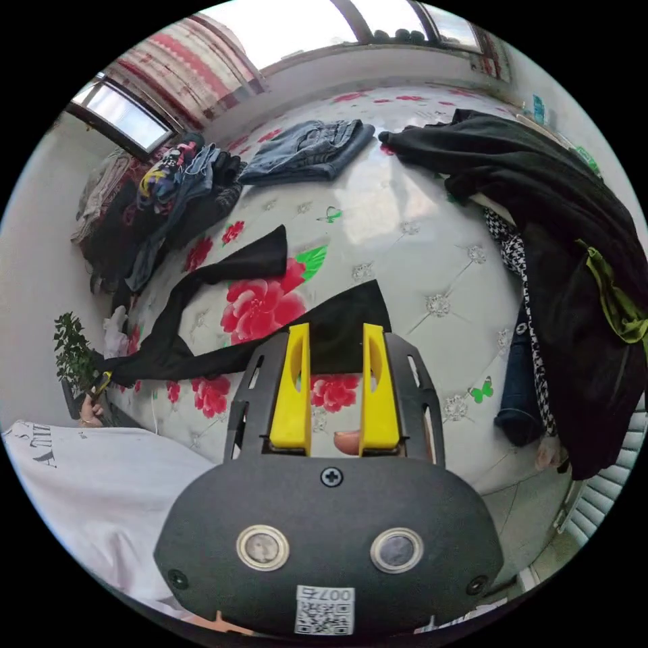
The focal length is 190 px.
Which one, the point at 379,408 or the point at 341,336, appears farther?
the point at 341,336

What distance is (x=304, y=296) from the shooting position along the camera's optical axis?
11.97 inches

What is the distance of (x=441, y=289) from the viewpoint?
233 mm

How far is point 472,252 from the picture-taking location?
225mm

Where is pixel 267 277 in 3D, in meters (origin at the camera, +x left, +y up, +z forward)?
(0.105, 0.099, 0.345)

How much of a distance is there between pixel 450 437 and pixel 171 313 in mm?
675

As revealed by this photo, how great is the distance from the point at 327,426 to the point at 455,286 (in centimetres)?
26.7

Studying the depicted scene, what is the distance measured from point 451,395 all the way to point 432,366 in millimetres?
45

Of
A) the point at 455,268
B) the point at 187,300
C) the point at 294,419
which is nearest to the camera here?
the point at 294,419

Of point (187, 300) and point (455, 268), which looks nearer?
point (455, 268)

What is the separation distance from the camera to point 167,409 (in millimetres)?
379

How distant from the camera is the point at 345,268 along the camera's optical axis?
0.952ft

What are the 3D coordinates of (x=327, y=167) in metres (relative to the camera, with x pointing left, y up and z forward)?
(-0.012, 0.362, 0.335)

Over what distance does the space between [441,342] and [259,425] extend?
9.31 inches

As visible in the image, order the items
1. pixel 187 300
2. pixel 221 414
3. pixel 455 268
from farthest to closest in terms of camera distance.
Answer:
pixel 187 300, pixel 221 414, pixel 455 268

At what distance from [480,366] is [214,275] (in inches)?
20.76

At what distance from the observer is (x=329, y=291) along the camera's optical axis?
0.29 metres

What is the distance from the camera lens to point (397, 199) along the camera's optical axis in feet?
0.96

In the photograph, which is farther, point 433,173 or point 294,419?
point 433,173

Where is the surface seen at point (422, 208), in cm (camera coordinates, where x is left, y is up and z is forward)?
(-17.9, 21.6, 27.0)

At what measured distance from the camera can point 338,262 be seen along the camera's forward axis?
0.977 ft

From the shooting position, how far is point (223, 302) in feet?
1.24

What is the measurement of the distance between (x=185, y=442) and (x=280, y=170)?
729mm
